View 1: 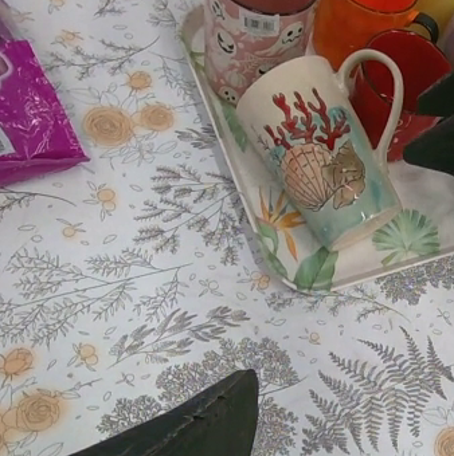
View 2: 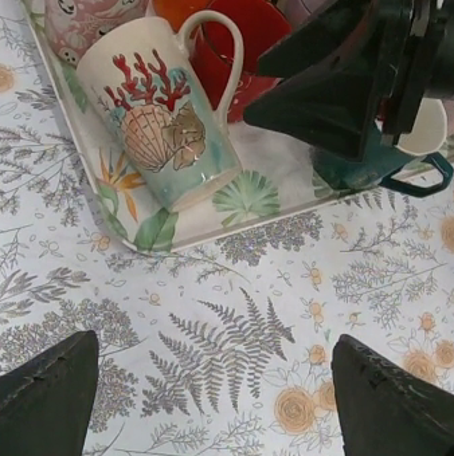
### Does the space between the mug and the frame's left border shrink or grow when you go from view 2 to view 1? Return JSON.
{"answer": "grow"}

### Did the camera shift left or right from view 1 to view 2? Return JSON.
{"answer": "right"}

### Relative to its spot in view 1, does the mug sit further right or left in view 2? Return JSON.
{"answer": "left"}

